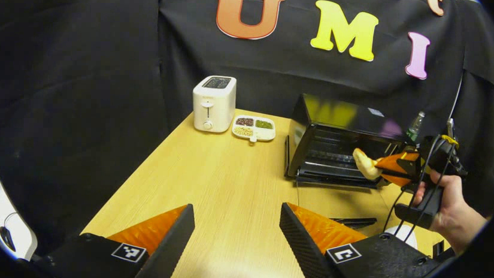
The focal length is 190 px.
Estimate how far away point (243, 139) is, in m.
0.613
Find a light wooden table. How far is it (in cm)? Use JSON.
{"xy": [214, 207], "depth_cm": 37.4}
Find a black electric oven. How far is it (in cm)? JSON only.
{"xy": [340, 147], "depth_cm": 52.9}
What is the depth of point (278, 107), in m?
0.870
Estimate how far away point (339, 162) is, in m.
0.472
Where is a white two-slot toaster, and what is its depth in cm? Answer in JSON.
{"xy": [214, 94], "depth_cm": 54.3}
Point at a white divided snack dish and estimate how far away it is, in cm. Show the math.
Pixel: (254, 126)
Opposite edges: (232, 127), (275, 131)
Size in pixels = √((275 - 232)² + (131 - 127)²) = 43 px
Physical size ≈ 15.1 cm
Depth = focal length · physical size / size in pixels = 190 · 15.1 / 43 = 66.7 cm
